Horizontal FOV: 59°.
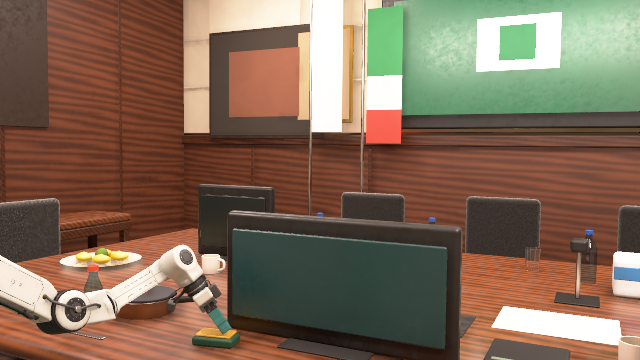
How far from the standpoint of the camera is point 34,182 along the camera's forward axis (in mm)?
4599

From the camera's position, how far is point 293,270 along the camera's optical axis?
5.190 feet

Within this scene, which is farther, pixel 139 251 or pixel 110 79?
pixel 110 79

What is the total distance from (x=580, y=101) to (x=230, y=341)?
3.75 m

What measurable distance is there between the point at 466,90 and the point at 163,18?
3.24 meters

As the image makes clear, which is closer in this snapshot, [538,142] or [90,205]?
[538,142]

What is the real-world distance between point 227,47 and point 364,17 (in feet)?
5.21

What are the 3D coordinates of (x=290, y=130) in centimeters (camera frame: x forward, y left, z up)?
(557.6, 29.3, 49.1)

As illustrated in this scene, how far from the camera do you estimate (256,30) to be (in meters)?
5.70

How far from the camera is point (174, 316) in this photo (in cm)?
182.8

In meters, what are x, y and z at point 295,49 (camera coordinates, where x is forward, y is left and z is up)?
(5.502, 0.240, 1.277)

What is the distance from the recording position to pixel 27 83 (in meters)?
4.48

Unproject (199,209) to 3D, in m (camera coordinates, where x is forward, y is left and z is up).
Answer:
(2.853, 0.611, -0.150)

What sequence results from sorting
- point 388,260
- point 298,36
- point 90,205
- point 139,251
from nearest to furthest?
point 388,260, point 139,251, point 90,205, point 298,36

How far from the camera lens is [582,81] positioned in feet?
14.21

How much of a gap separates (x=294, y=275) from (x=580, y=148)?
12.032ft

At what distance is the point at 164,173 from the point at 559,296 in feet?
15.35

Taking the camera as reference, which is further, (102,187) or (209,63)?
(209,63)

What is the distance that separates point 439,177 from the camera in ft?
16.45

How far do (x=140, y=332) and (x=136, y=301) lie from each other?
0.13 metres

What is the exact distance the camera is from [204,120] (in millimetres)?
6115

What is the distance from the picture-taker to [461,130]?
490.8cm

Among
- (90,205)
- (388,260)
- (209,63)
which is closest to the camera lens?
(388,260)
